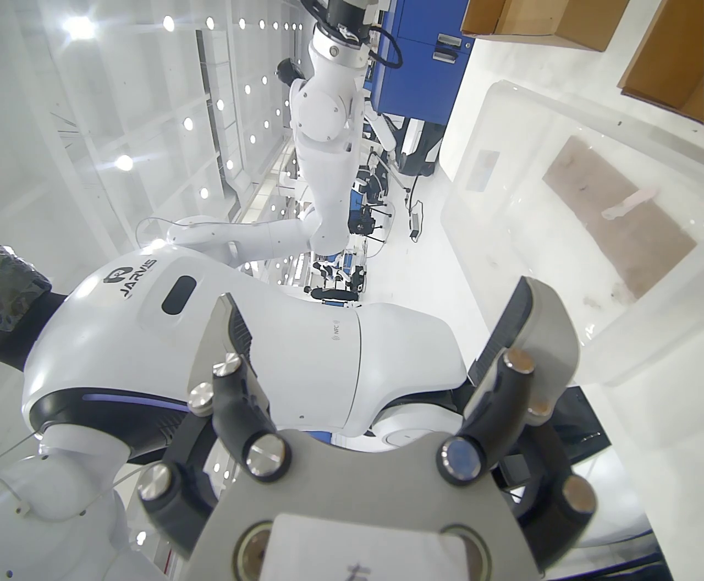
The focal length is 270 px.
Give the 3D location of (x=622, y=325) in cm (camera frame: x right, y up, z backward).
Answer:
(23.9, -4.4, -23.1)

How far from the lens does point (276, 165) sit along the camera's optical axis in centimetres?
574.6

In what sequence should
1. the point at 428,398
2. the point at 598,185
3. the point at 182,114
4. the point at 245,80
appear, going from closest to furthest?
1. the point at 598,185
2. the point at 428,398
3. the point at 182,114
4. the point at 245,80

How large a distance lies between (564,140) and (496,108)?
91 mm

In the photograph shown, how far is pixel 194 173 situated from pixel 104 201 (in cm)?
161.8

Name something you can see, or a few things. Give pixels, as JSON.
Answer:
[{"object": "clear bin", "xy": [494, 110]}]

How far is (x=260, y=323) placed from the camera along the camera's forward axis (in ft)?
1.287

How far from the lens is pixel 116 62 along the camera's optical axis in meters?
2.629

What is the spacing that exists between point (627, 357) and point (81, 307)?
58.3 cm

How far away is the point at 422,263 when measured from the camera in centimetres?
235.6

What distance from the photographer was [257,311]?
0.400 m

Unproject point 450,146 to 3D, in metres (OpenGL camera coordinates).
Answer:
(0.209, 0.307, -0.608)

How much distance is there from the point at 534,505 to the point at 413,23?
5.014 ft

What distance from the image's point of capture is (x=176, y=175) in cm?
396.5

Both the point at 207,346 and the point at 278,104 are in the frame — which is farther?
the point at 278,104

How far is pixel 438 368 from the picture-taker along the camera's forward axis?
0.436 metres

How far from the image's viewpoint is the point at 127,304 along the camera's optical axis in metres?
0.295

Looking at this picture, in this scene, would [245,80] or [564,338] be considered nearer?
[564,338]
